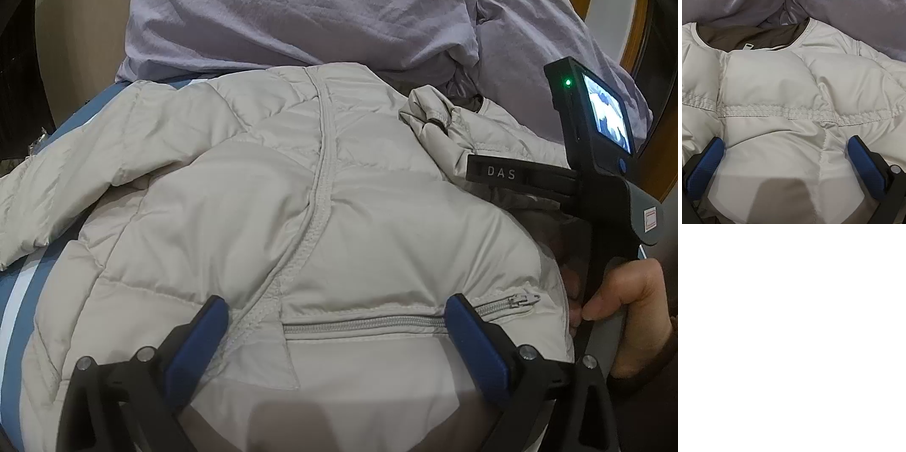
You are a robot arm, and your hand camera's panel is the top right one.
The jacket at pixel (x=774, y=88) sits 11 cm from the camera.
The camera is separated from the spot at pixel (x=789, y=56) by 14 cm.
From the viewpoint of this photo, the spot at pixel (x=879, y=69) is 13 cm away.
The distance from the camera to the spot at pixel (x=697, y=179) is 6 cm.
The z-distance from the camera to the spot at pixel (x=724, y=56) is 13 cm.
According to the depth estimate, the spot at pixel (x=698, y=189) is 6 cm from the camera.
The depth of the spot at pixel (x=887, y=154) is 10 cm.
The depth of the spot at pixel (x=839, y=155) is 10 cm.
